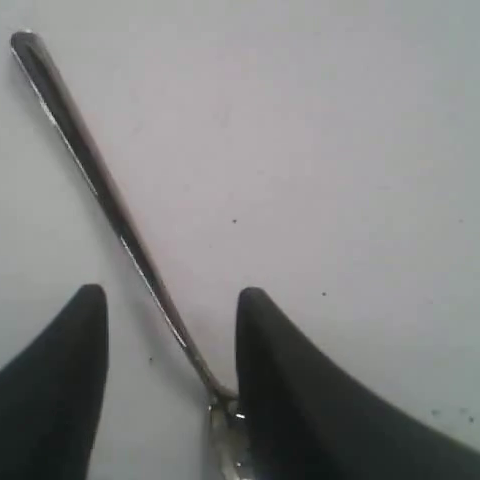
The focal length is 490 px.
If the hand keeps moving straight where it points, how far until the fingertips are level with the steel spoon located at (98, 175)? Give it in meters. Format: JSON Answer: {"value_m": 0.078}
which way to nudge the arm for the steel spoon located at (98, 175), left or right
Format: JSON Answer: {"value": "left"}
